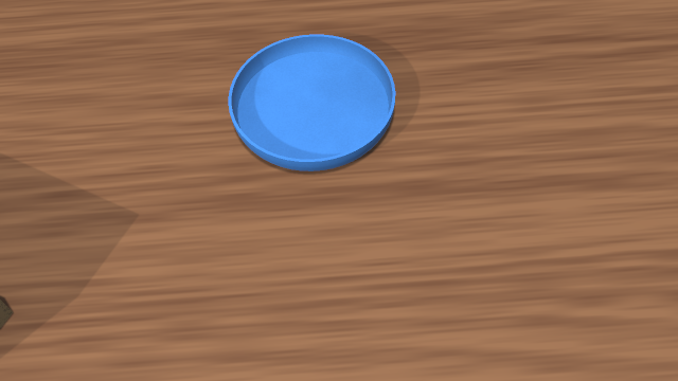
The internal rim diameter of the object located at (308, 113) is 70 millimeters.
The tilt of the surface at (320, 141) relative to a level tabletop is 0 degrees.
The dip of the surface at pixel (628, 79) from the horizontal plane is 0 degrees.
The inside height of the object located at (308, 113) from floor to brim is 8 millimeters.
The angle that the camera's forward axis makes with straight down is 33 degrees.
